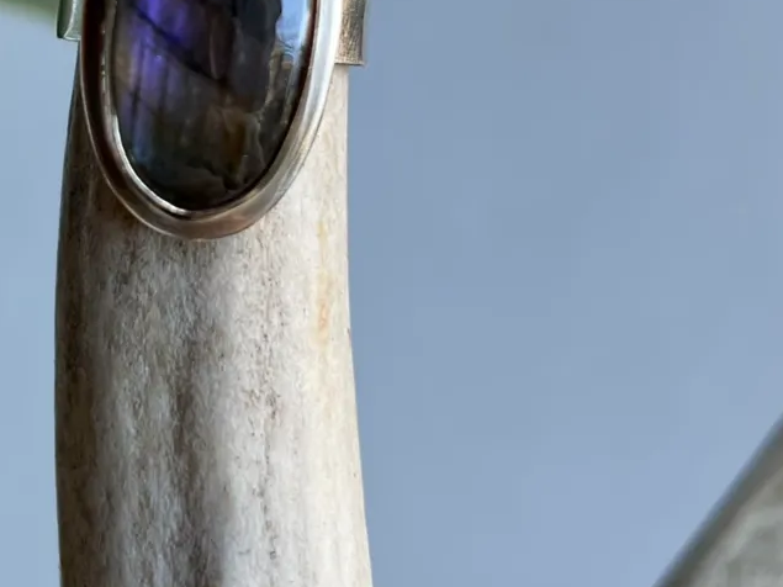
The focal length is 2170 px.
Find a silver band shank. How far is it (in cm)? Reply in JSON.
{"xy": [345, 40], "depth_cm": 13.9}
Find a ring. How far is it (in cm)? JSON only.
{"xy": [212, 11], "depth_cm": 13.7}
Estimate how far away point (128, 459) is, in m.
0.130
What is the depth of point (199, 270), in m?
0.131
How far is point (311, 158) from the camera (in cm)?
13.5
